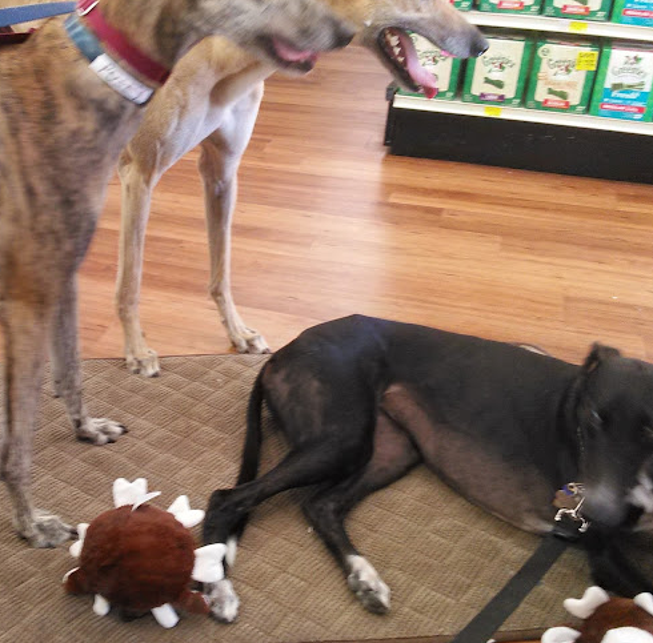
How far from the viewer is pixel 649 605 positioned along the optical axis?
1502 millimetres

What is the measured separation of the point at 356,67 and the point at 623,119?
2041 millimetres

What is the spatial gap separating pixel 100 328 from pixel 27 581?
1.08m

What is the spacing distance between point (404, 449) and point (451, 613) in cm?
45

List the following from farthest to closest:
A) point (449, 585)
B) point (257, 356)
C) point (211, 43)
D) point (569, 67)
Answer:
point (569, 67) → point (257, 356) → point (211, 43) → point (449, 585)

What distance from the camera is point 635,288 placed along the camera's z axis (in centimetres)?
304

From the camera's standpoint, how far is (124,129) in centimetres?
152

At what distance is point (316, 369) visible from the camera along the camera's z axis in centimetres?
196

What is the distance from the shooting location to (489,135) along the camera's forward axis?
4040 millimetres

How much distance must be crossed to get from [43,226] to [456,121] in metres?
2.89

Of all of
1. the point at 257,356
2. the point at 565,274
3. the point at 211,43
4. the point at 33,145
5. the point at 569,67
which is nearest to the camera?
the point at 33,145

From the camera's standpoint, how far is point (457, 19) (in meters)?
2.32

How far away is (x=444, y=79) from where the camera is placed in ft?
13.1

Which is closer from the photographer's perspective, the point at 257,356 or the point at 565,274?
the point at 257,356

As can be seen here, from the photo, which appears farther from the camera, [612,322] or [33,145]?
[612,322]

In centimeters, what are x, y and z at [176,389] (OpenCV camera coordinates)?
(-41, 19, 235)

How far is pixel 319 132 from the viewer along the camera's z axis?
4.34 meters

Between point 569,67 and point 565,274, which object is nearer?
point 565,274

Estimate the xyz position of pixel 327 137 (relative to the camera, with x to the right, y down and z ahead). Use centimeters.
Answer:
(0, -91, 428)

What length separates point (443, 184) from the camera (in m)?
3.86

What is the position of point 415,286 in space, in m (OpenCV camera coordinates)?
(0.31, -0.12, 2.99)

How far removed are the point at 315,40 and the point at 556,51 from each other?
2638 millimetres

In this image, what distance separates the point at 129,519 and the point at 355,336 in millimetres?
700
